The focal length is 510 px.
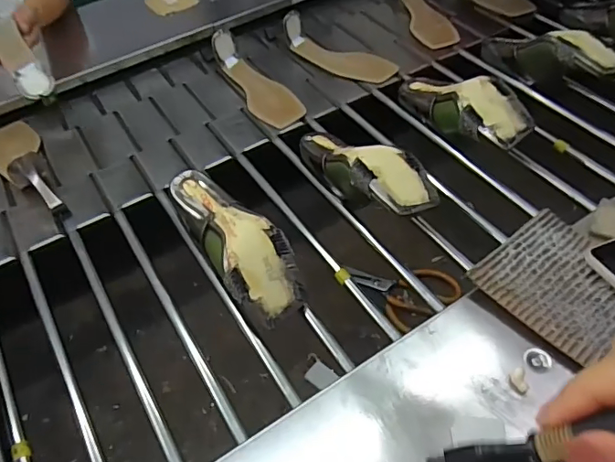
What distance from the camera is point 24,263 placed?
66.6 centimetres

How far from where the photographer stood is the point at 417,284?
0.60 meters

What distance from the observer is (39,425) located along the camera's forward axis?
2.296ft

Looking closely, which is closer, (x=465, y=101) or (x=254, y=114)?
(x=465, y=101)

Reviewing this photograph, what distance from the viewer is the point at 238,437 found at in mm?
494

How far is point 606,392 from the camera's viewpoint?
6.73 inches

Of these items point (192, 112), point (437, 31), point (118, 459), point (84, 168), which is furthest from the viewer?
point (437, 31)

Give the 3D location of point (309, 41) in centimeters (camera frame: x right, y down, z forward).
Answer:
(0.4, -34.4, 94.0)

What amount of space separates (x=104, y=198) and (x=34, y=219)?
0.323 ft

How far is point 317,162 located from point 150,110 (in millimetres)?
343

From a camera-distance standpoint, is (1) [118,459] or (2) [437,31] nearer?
(1) [118,459]

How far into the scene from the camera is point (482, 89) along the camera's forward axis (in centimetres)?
68.6

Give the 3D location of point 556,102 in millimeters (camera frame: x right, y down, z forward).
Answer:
(384, -197, 789)

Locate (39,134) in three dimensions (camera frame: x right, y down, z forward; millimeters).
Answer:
(-428, -153, 827)

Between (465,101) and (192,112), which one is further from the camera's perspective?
(192,112)

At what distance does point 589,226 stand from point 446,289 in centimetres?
23.7

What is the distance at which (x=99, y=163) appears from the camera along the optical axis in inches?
30.54

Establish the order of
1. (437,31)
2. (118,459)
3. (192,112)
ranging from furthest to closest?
(437,31)
(192,112)
(118,459)

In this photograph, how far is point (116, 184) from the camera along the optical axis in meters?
0.74

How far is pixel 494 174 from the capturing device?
2.361ft

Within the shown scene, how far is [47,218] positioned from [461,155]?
0.58 m

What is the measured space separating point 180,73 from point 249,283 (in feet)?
1.66

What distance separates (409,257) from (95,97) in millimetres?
594
